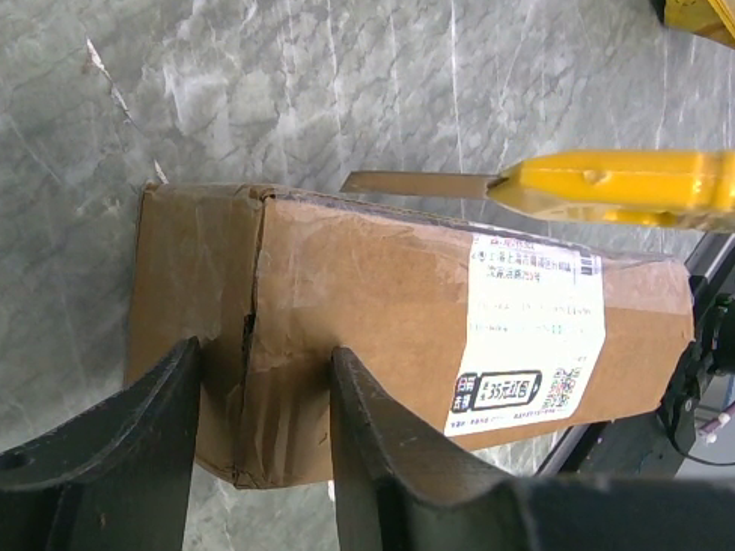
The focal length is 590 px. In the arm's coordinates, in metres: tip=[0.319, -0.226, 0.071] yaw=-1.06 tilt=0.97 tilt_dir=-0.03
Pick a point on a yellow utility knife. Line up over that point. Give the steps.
Yellow utility knife: pixel (692, 190)
Spot straight below the gripper: (266, 358)
Error right in the image ≈ 0.004 m
Error up in the image ≈ 0.038 m
Image right, in the arm's axes = (cos(yaw), sin(yaw)) = (cos(-1.06), sin(-1.06)) = (0.489, -0.872)
Image up, in the arm's axes = (-sin(yaw), cos(yaw)) = (0.872, 0.489)
Move = error right × image right + error up × image up = 0.004 × (0.489, -0.872) + 0.038 × (0.872, 0.489) = (0.035, 0.015) m
Target = tip + move = (0.319, -0.226) + (0.035, 0.015) = (0.354, -0.211) m
Length of the move = √(0.035² + 0.015²) = 0.038 m
Lined up already (within 0.02 m)? 0.038 ≥ 0.02, so no
